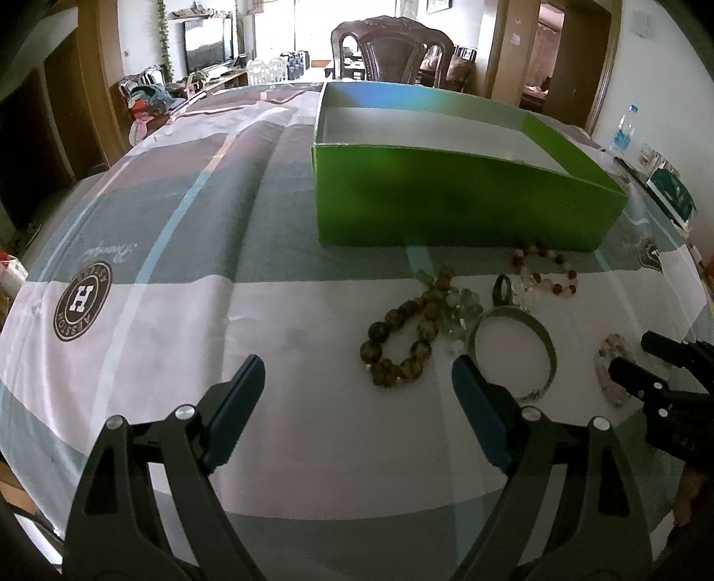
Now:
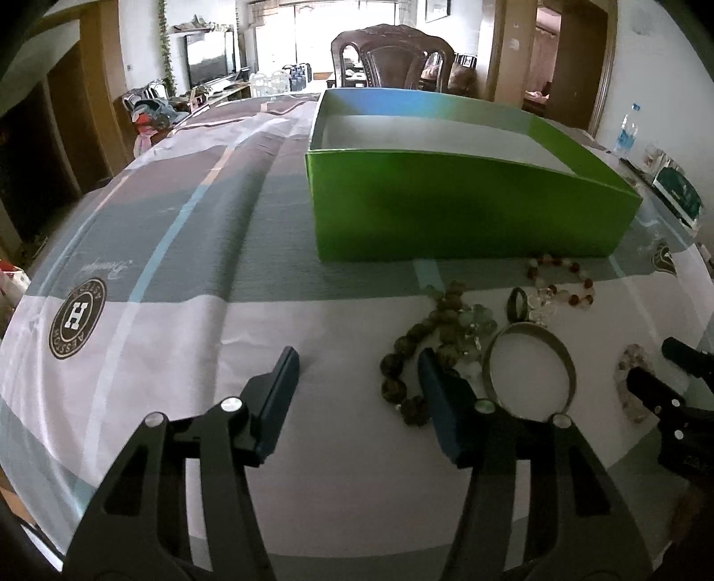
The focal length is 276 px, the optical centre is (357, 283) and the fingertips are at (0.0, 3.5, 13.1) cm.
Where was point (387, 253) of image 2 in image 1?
[382, 239]
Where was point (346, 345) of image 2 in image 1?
[340, 319]
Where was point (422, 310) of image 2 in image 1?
[413, 292]
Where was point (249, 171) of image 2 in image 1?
[251, 159]
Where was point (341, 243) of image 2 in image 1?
[339, 229]
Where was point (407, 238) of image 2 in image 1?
[401, 226]
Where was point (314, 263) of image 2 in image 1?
[314, 245]
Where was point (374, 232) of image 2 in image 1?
[371, 219]
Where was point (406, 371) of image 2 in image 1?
[391, 341]
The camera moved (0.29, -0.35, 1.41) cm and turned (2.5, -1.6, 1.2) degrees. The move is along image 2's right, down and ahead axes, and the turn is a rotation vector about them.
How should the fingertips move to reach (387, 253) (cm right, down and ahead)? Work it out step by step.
Same point in image 1: (382, 239)
Lens distortion: small
With the camera's turn undone = (382, 239) rotated by (-2.5, 1.6, -1.2) degrees = (389, 251)
Parallax in x = 389 - 387 = 2 px, too small to triangulate
Estimated depth ≈ 16.9 cm
Right of the camera = (x - centre x) × depth / focal length = (387 - 357) × 16.9 / 276 = 1.8 cm
Down from the camera = (y - centre y) × depth / focal length = (253 - 283) × 16.9 / 276 = -1.8 cm
Offset = (right, down, depth) - fingertips = (1.8, -1.8, 16.9) - (0.0, 3.5, 13.1) = (1.8, -5.3, 3.8) cm
Is that point where the fingertips would close? no
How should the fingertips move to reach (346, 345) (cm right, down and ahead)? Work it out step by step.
Same point in image 1: (340, 319)
Lens distortion: small
With the camera's turn undone = (340, 319) rotated by (-2.5, 1.6, -1.2) degrees = (349, 332)
Parallax in y = 332 - 345 = -13 px
Pixels from centre = 332 - 283 = 49 px
Depth = (focal length × move down - pixels from centre × move ahead) / parallax = (276 × (-0.35) - 49 × 1.41) / (-13) = (-96.6 - 69.09) / (-13) = -165.69 / (-13) = 12.7 cm
Right of the camera = (x - centre x) × depth / focal length = (346 - 357) × 12.7 / 276 = -0.5 cm
Down from the camera = (y - centre y) × depth / focal length = (345 - 283) × 12.7 / 276 = 2.9 cm
Offset = (right, down, depth) - fingertips = (-0.5, 2.9, 12.7) - (0.0, 3.5, 13.1) = (-0.5, -0.6, -0.4) cm
Is that point where the fingertips would close? yes
